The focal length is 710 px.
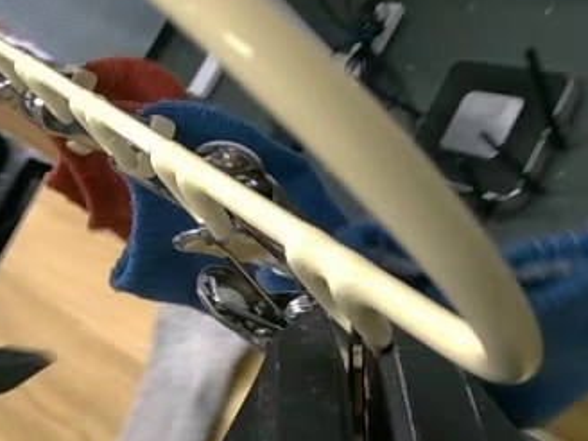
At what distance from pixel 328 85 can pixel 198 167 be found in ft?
0.115

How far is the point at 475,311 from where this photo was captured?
0.204ft

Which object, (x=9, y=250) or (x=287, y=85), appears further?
(x=9, y=250)

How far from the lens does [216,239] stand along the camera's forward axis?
0.099 m

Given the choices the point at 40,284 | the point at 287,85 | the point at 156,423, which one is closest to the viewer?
the point at 287,85

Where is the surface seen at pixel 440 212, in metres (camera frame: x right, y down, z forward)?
(0.013, -0.001, 0.062)

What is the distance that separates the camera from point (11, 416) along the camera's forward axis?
59.8 centimetres

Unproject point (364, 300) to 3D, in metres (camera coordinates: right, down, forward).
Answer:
(0.007, 0.008, 0.074)

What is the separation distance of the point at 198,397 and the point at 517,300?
0.416 m

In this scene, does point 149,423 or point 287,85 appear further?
point 149,423

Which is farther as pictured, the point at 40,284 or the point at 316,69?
the point at 40,284

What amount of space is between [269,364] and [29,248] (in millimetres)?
669

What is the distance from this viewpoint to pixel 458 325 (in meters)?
0.066

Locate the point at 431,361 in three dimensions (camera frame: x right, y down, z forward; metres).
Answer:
(0.015, 0.015, 0.076)

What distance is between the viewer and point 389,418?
71 millimetres

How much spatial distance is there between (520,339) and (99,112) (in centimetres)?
6.9

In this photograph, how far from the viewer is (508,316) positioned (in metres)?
0.062

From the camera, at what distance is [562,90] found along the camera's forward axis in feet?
3.662

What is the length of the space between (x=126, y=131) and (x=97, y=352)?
49.9cm

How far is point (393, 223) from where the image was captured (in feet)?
0.205

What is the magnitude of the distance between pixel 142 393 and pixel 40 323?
19.6cm

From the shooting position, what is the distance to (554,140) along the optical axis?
1096mm

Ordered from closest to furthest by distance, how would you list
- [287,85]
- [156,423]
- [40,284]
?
[287,85]
[156,423]
[40,284]
